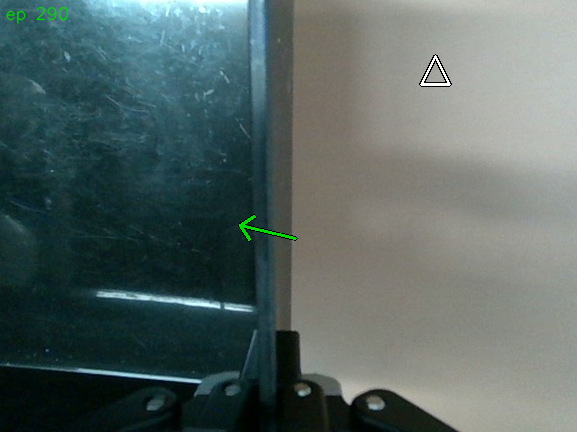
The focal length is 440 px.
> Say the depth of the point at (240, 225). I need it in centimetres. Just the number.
20.2
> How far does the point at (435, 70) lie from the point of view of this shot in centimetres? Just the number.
27.1
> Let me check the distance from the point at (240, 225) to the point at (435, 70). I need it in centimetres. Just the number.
16.5
